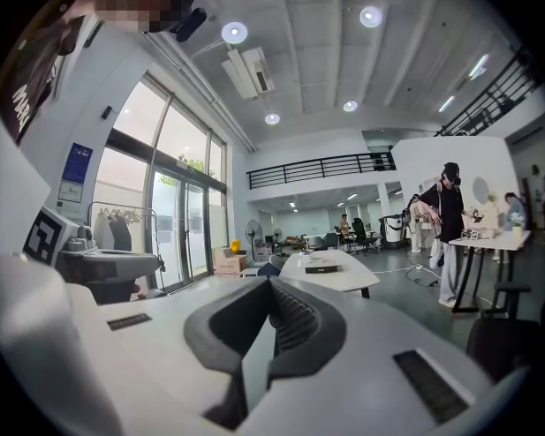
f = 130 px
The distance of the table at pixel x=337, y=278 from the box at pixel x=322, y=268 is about 15cm.
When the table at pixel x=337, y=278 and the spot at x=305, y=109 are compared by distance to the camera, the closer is the table at pixel x=337, y=278.
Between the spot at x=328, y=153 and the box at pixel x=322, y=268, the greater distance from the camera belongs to the spot at x=328, y=153.
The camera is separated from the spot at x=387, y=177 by 390cm.
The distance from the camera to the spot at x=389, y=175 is 388cm.
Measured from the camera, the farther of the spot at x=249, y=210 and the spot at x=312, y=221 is the spot at x=312, y=221.
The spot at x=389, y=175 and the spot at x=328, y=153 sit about 253cm from each other.
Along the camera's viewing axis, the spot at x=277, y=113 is 465cm out.
